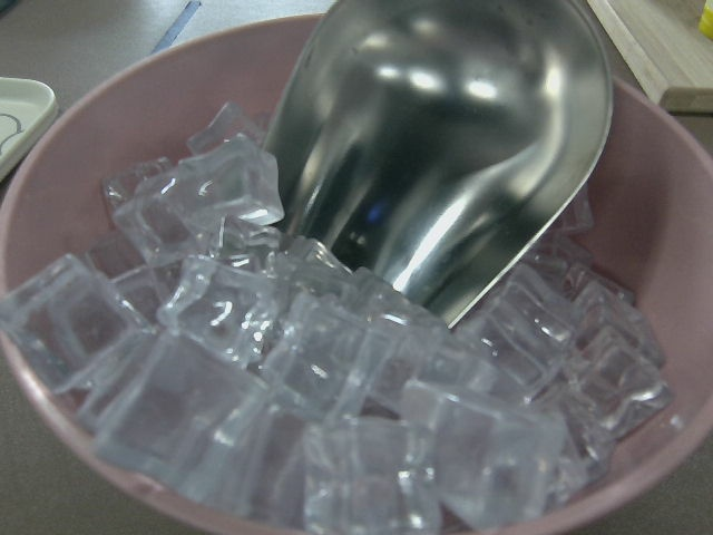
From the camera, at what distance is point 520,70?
171 millimetres

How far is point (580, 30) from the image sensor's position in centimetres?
16.3

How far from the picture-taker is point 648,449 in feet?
0.33

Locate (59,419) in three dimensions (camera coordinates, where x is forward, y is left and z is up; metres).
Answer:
(0.093, 0.053, -0.027)

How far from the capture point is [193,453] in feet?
0.27

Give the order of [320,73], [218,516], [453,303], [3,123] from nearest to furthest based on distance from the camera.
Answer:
1. [218,516]
2. [453,303]
3. [320,73]
4. [3,123]

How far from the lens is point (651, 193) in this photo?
0.574 ft

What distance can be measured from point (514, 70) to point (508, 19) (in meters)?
0.02

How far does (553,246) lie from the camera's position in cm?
19.0

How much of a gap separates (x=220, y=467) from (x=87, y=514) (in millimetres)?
126

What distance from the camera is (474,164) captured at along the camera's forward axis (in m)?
0.17

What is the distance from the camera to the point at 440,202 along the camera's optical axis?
0.576ft

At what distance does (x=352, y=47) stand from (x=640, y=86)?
28.0 cm

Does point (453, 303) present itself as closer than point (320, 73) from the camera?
Yes

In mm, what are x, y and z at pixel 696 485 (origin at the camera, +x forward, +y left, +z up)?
(186, -123, -78)

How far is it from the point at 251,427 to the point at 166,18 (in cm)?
42.8

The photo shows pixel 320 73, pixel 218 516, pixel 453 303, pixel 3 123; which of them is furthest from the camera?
pixel 3 123

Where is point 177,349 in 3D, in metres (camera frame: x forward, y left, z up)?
(0.094, 0.033, -0.014)

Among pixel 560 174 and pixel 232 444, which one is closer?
pixel 232 444

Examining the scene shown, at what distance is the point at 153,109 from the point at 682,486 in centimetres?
23.5

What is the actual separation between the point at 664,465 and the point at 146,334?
9.9 centimetres

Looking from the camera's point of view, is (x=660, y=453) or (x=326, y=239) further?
(x=326, y=239)

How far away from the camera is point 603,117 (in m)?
0.17
